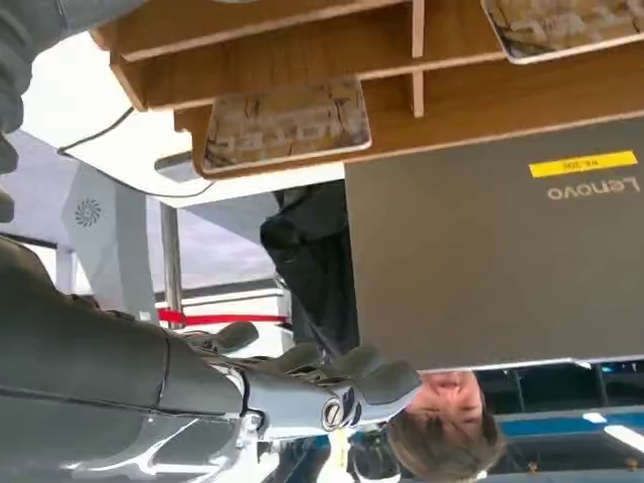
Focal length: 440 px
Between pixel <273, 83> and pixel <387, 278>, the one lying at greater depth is pixel <387, 278>.
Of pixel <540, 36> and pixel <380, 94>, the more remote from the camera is pixel <380, 94>.
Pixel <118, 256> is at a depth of 1314 mm.
